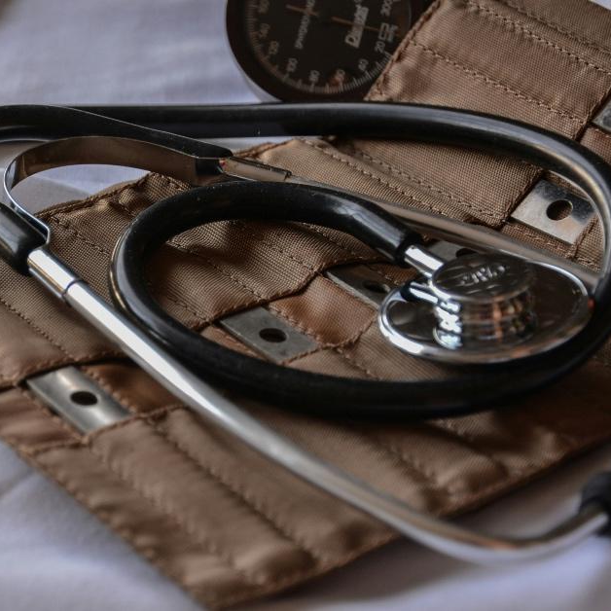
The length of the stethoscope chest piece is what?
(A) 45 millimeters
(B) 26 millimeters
A
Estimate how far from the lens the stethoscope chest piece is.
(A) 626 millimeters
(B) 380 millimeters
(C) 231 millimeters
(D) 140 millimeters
B
